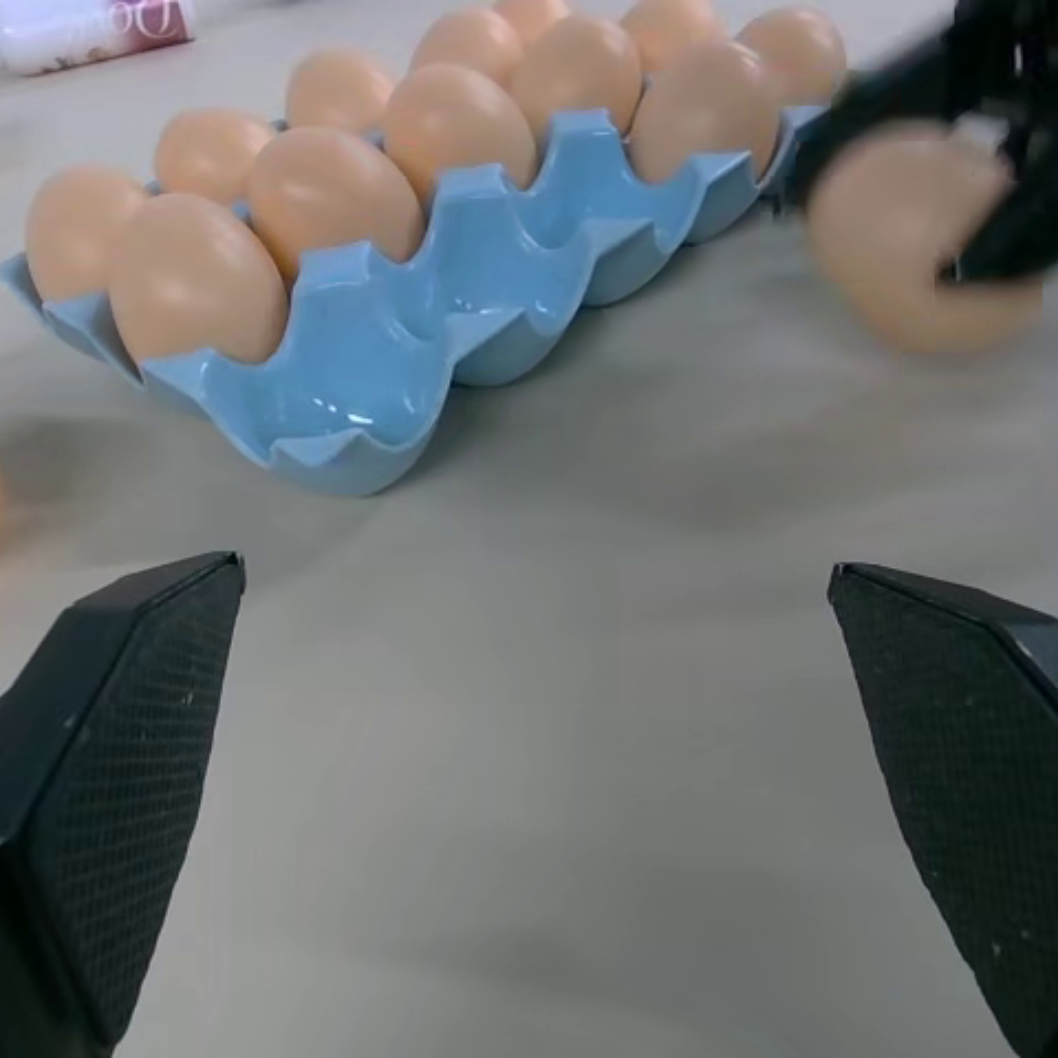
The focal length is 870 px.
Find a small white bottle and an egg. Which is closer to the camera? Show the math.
Small white bottle: pixel (29, 38), depth ≈ 49.4 cm
Egg: pixel (84, 208), depth ≈ 21.7 cm
Compare the depths: 21.7 < 49.4
Closer: egg
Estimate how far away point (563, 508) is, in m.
0.18
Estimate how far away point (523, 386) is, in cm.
21.2
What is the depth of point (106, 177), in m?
0.22
